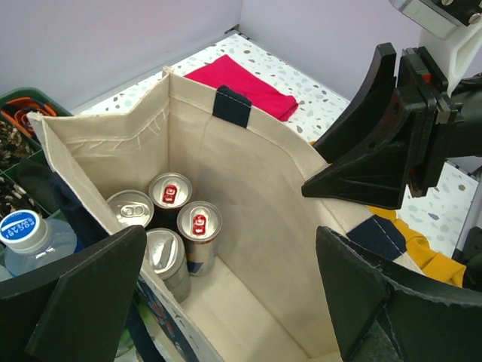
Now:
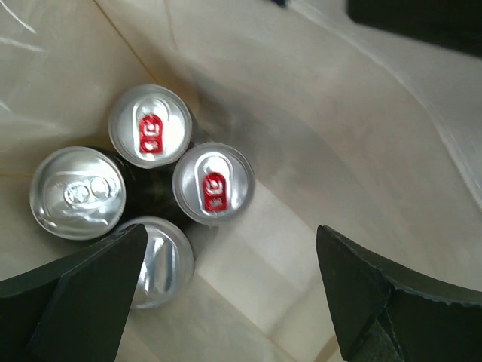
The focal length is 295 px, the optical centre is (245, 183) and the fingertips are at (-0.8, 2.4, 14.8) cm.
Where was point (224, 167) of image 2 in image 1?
[206, 214]
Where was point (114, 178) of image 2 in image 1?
[148, 207]
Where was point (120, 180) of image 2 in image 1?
[151, 209]
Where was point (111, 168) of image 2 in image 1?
[148, 203]
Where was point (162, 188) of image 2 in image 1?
[169, 221]
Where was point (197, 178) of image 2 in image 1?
[191, 216]
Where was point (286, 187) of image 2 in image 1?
[240, 262]
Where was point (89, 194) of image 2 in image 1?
[133, 212]
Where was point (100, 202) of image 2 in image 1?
[138, 217]
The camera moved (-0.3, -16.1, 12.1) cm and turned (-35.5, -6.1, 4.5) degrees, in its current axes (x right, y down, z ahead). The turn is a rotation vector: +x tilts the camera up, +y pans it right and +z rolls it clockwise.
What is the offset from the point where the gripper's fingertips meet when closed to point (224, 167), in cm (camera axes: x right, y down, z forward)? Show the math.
Same point in image 1: (206, 214)
Lens distortion: small
With the camera's turn undone = (206, 214) rotated by (35.5, 6.1, -4.5) degrees = (230, 19)
Disparity in y = 19 - 167 = -148 px
Pixels from centre = 19 - 183 = -164 px
Depth = (focal length × move down - pixels from centre × move ahead) / disparity = (295 × (-16.1) - (-164) × 12.1) / (-148) = (-4749.5 - (-1984.4)) / (-148) = -2765.1 / (-148) = 18.7 cm
Right of the camera = (x - centre x) × depth / focal length = (224 - 245) × 18.7 / 295 = -1.3 cm
Down from the camera = (y - centre y) × depth / focal length = (167 - 183) × 18.7 / 295 = -1.0 cm
Offset = (right, down, depth) - fingertips = (-1.3, -1.0, 18.7) - (-0.8, 2.4, 14.8) = (-0.5, -3.4, 3.9) cm
Is that point where the fingertips would close? no
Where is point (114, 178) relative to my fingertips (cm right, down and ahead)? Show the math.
Same point in image 1: (148, 207)
Lens distortion: small
With the camera's turn undone = (148, 207) rotated by (35.5, 6.1, -4.5) degrees = (165, 17)
Disparity in y = 17 - 178 = -161 px
Pixels from centre = 17 - 183 = -166 px
Depth = (focal length × move down - pixels from centre × move ahead) / disparity = (295 × (-16.1) - (-166) × 12.1) / (-161) = (-4749.5 - (-2008.6)) / (-161) = -2740.9 / (-161) = 17.0 cm
Right of the camera = (x - centre x) × depth / focal length = (114 - 245) × 17.0 / 295 = -7.5 cm
Down from the camera = (y - centre y) × depth / focal length = (178 - 183) × 17.0 / 295 = -0.3 cm
Offset = (right, down, depth) - fingertips = (-7.5, -0.3, 17.0) - (-0.8, 2.4, 14.8) = (-6.7, -2.7, 2.2) cm
Is that point where the fingertips would close? no
